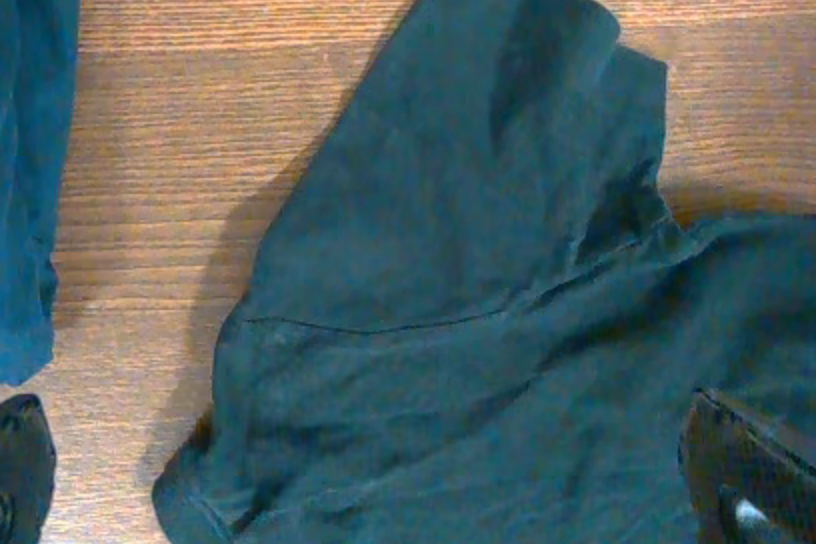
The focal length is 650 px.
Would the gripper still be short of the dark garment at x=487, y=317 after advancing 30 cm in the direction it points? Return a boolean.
False
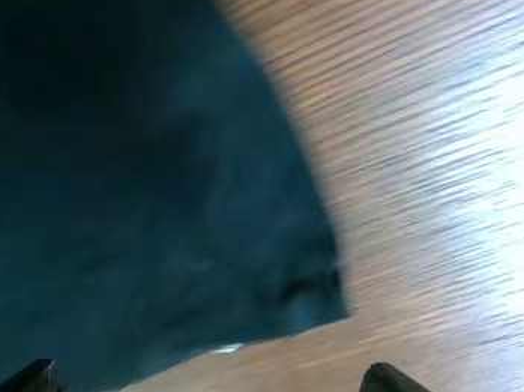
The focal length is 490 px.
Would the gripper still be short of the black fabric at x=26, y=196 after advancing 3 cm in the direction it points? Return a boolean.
True
